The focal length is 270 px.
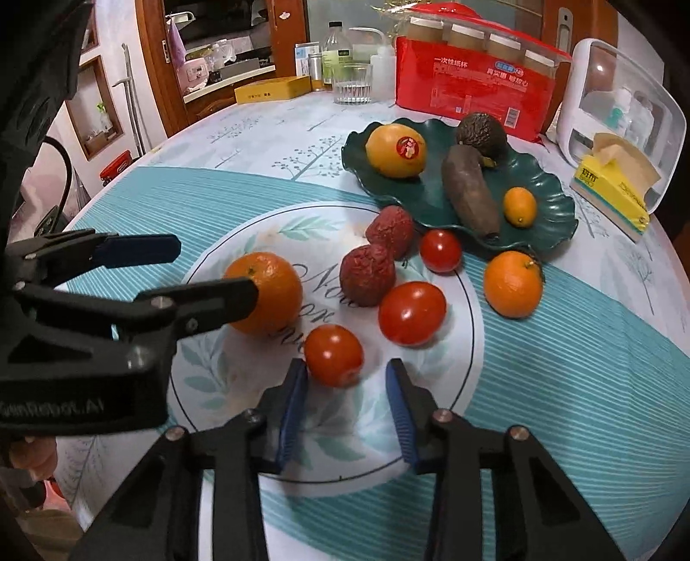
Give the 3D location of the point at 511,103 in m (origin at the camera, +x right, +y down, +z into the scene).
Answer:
(0.286, -0.334, 0.295)

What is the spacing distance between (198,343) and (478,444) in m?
0.152

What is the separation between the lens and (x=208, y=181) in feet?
0.841

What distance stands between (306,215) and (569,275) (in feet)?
0.743

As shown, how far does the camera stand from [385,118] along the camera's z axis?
0.351m

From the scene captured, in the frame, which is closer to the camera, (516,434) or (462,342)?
(516,434)

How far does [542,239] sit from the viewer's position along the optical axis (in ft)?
0.524

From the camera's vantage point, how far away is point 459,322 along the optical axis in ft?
0.471

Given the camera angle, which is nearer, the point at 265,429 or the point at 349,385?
the point at 265,429

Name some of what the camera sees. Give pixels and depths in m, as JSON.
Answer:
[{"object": "small tomato", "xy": [333, 355], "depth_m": 0.111}, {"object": "white leaf-printed plate", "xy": [468, 302], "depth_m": 0.151}]

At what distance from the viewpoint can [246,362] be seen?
0.134 m

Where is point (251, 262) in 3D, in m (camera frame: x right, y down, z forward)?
(-0.048, -0.018, 0.127)

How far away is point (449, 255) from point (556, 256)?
0.122 m

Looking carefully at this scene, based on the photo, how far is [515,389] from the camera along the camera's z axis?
0.117 meters

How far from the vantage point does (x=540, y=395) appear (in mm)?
113

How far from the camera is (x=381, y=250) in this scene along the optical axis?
14.0 cm

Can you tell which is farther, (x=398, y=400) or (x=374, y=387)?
(x=374, y=387)

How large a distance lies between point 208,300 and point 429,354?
0.109 m
